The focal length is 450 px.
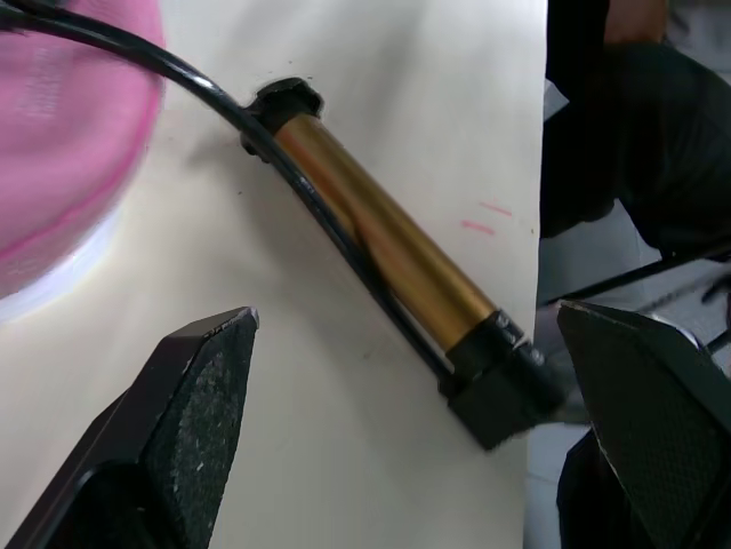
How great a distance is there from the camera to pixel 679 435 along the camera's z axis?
65mm

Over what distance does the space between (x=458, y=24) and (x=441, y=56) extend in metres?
0.05

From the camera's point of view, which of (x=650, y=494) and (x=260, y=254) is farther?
(x=260, y=254)

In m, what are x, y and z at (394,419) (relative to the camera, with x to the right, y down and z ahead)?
(0.010, 0.053, 0.175)

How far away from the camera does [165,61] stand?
13.7 centimetres

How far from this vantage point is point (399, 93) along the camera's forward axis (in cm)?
28.8

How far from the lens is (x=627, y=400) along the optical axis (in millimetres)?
78

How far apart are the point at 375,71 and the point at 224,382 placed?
0.27 meters

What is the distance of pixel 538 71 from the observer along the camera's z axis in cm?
34.4

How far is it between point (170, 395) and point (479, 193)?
224 mm

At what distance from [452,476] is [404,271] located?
8.2 centimetres

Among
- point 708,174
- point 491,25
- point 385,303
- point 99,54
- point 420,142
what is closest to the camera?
point 99,54

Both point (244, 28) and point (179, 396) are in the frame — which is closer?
point (179, 396)

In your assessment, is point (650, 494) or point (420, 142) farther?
point (420, 142)

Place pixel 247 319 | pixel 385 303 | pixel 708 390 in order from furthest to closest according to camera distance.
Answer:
pixel 385 303 > pixel 247 319 > pixel 708 390

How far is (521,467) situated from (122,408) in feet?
0.53

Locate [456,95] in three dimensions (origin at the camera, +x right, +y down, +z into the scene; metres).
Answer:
(0.058, -0.123, 0.301)

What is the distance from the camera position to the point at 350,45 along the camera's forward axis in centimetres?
30.3

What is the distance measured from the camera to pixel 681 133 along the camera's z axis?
659 mm

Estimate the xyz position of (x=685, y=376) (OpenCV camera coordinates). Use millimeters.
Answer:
(46, 14, 66)

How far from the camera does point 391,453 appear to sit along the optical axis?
169 mm

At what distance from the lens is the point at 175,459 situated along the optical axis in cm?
6.2
